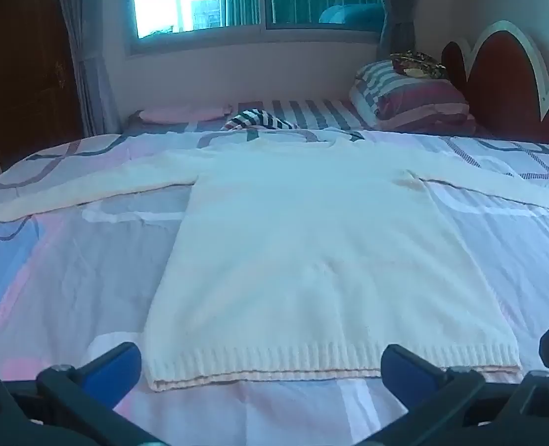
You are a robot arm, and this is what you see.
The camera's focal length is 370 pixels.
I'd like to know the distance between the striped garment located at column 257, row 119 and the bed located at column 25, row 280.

40.6 in

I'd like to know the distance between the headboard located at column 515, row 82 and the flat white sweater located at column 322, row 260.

62.8 in

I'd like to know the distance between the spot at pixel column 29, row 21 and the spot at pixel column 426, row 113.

92.1 in

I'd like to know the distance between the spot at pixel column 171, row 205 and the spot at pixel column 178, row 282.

7.0 in

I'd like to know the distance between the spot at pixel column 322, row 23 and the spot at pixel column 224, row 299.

85.9 in

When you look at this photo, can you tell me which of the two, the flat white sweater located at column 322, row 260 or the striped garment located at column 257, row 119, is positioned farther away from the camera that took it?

the striped garment

